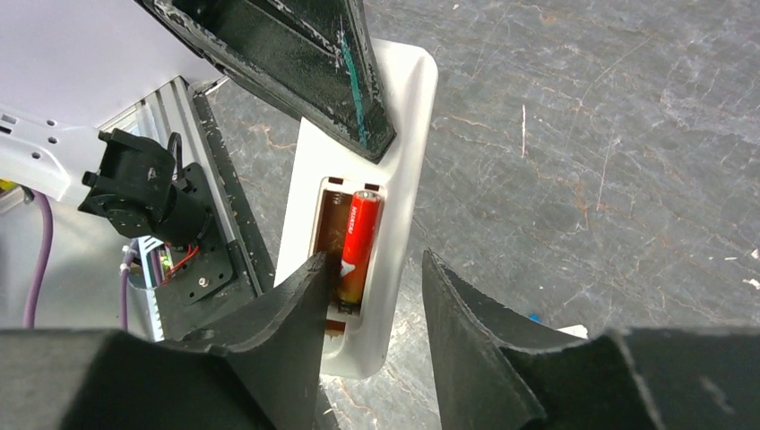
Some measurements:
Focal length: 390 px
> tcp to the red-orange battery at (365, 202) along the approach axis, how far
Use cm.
1.0 centimetres.
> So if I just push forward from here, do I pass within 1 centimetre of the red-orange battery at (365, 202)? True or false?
False.
